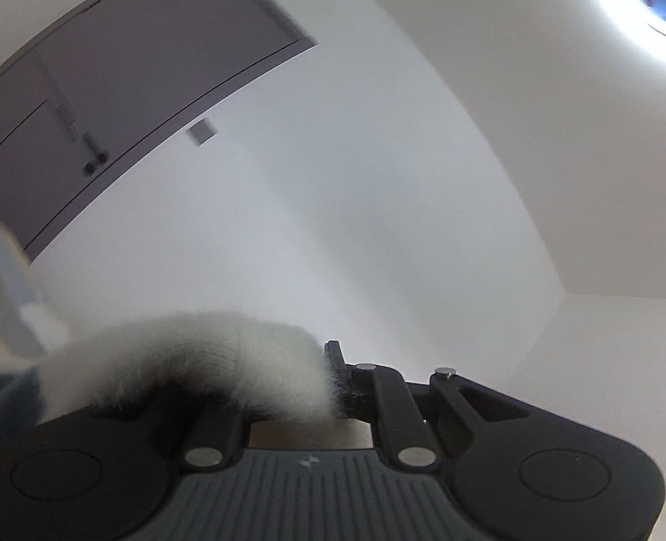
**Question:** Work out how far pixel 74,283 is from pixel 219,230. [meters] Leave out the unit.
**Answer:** 0.641

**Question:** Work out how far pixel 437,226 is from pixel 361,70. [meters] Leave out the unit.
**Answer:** 0.840

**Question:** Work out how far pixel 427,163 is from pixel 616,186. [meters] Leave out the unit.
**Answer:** 0.980

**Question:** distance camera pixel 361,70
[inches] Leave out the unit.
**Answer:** 61.8

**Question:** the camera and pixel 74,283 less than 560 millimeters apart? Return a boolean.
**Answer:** false

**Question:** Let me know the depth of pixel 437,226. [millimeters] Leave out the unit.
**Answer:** 1709

